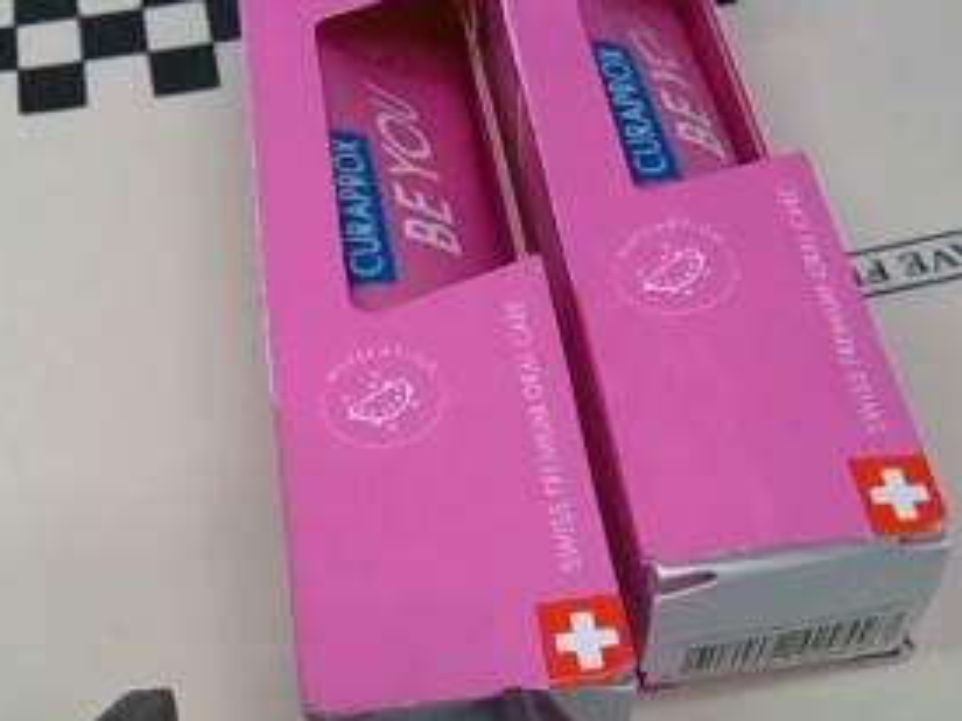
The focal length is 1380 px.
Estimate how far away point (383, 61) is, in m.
0.21
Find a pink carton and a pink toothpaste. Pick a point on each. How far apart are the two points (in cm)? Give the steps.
Pink carton: at (774, 495), depth ≈ 15.5 cm
Pink toothpaste: at (418, 201), depth ≈ 19.4 cm
Offset in the image plane ≈ 5.8 cm
Depth offset = 19.4 − 15.5 = 3.9 cm
Straight-line distance = √(offset in the image plane² + depth offset²) = √(5.8² + 3.9²) = 7.0 cm
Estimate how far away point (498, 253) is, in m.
0.20
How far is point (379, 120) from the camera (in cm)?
20.1
